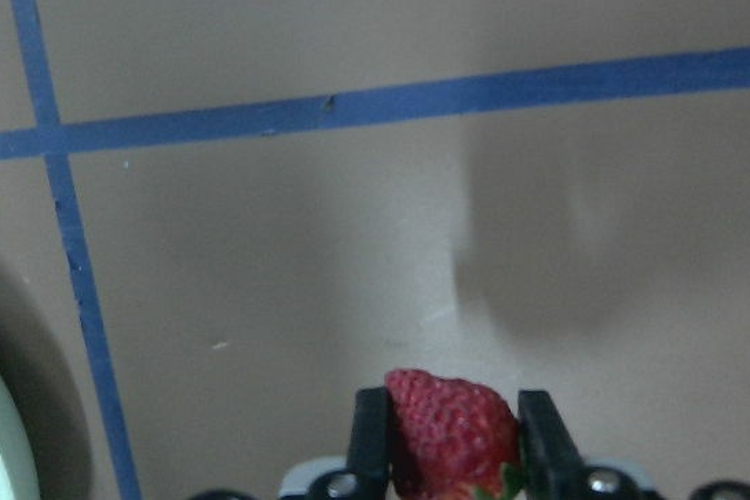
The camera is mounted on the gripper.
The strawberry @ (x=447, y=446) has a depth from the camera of 13.5 cm.
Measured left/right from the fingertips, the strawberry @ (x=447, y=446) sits 0.3 cm left.
